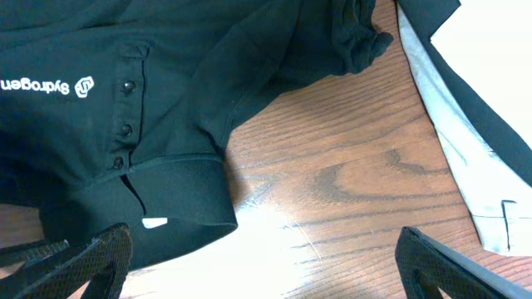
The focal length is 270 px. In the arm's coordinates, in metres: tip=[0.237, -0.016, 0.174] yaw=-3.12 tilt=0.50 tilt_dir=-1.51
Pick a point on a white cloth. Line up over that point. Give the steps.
White cloth: at (495, 192)
Going straight down, the gripper lands at: (267, 195)
Gap right in the picture ≈ 0.218 m
Gap up in the picture ≈ 0.006 m
Picture right, in the arm's axes = (cos(yaw), sin(yaw)) = (cos(-3.12), sin(-3.12)) = (-1.000, -0.022)
Picture up, in the arm's axes = (-sin(yaw), cos(yaw)) = (0.022, -1.000)
Move = gap right × picture right + gap up × picture up = 0.218 × (-1.000, -0.022) + 0.006 × (0.022, -1.000) = (-0.218, -0.011) m
Target = tip + move = (0.237, -0.016) + (-0.218, -0.011) = (0.019, -0.027) m
Distance to move = √((-0.218)² + (-0.011)²) = 0.218 m
Lined up before moving (within 0.02 m)? 0.218 ≥ 0.02, so no
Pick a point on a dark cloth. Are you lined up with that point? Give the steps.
Dark cloth: at (170, 67)
Going straight down, the gripper lands at: (267, 195)
Gap right in the picture ≈ -0.104 m
Gap up in the picture ≈ 0.134 m
Picture right, in the arm's axes = (cos(yaw), sin(yaw)) = (cos(-3.12), sin(-3.12)) = (-1.000, -0.022)
Picture up, in the arm's axes = (-sin(yaw), cos(yaw)) = (0.022, -1.000)
Move = gap right × picture right + gap up × picture up = -0.104 × (-1.000, -0.022) + 0.134 × (0.022, -1.000) = (0.107, -0.132) m
Target = tip + move = (0.237, -0.016) + (0.107, -0.132) = (0.344, -0.148) m
Distance to move = √(0.107² + (-0.132)²) = 0.170 m
Lined up (within 0.02 m)? 0.170 ≥ 0.02, so no
